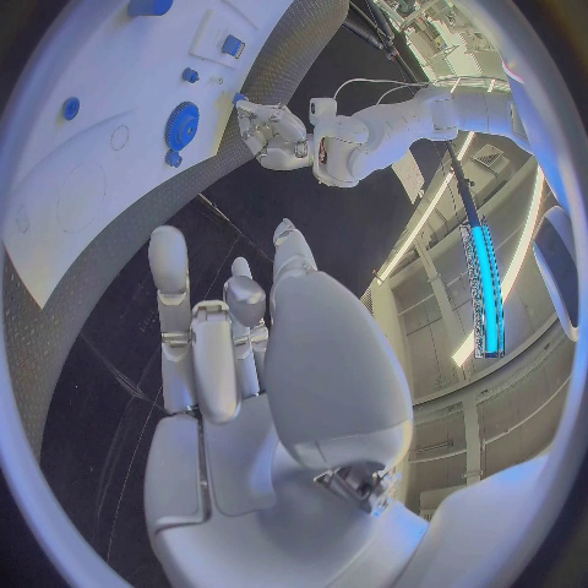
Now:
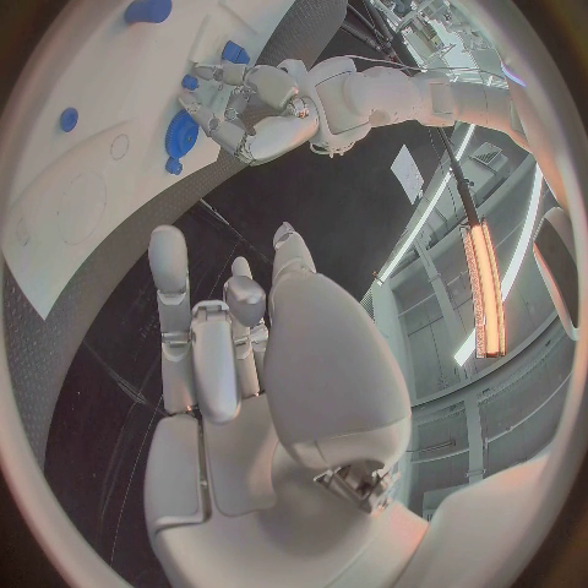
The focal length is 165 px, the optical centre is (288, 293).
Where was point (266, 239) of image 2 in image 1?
[266, 235]
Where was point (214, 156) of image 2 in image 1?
[214, 150]
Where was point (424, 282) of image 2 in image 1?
[424, 282]
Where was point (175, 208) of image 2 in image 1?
[174, 201]
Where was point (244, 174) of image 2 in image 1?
[243, 169]
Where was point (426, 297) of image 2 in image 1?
[426, 297]
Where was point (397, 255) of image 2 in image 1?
[397, 254]
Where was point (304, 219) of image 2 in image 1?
[304, 216]
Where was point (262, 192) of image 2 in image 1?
[262, 189]
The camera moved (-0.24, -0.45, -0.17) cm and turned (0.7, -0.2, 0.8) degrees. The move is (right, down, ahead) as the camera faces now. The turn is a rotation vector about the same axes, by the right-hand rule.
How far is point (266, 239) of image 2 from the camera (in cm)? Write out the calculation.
Match in image 1: (266, 235)
Lens distortion: too large to triangulate
Estimated depth ≈ 103.1 cm
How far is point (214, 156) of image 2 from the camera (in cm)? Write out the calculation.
Match in image 1: (214, 150)
Lens distortion: too large to triangulate
Estimated depth ≈ 30.9 cm
